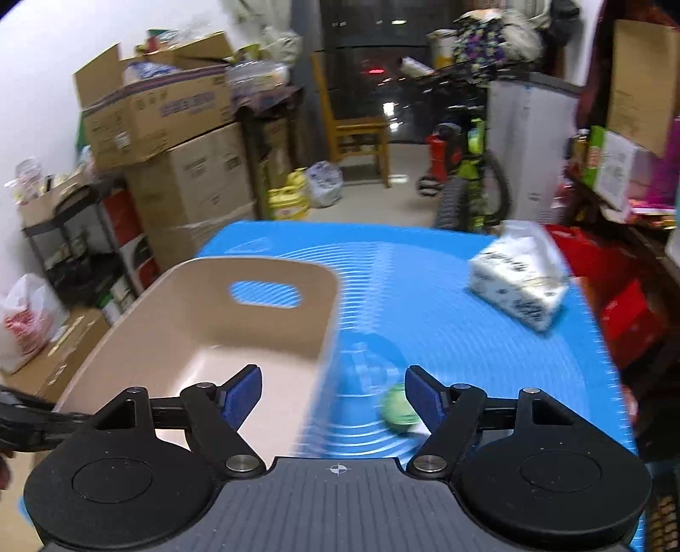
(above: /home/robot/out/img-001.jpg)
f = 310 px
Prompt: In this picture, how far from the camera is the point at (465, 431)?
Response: 6.9 cm

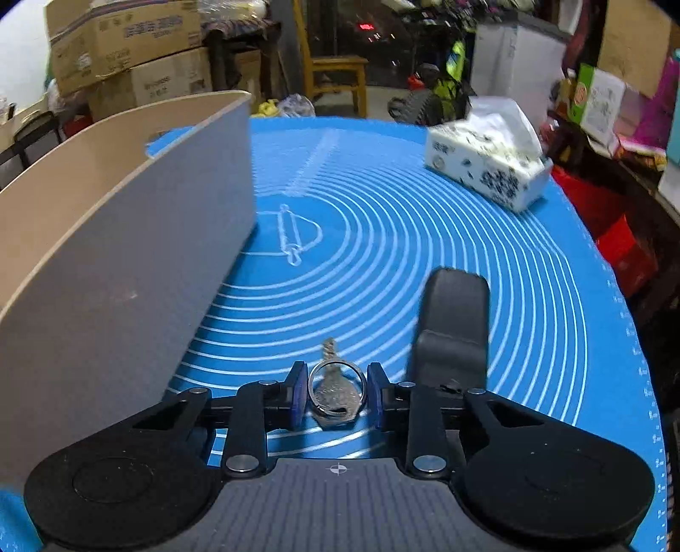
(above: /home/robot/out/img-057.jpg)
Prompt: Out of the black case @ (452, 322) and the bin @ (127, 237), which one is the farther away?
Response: the black case

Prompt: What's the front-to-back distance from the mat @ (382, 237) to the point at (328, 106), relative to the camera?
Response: 180.6 cm

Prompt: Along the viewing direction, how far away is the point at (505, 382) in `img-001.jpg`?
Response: 31.1 cm

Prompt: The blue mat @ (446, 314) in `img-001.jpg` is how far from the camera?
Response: 40.3 cm

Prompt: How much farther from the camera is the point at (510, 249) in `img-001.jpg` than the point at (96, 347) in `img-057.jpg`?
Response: 30.7 cm

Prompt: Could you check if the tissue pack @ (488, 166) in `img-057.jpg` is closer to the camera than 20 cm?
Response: no

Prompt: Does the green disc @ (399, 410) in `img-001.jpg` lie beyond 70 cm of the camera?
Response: no

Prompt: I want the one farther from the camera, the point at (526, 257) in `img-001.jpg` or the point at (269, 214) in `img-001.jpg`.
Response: the point at (269, 214) in `img-001.jpg`

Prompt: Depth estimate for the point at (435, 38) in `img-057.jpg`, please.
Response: 59.6 cm

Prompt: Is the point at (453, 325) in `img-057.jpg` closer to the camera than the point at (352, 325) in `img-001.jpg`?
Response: yes

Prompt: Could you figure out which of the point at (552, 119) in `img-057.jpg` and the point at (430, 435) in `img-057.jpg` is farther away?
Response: the point at (552, 119) in `img-057.jpg`

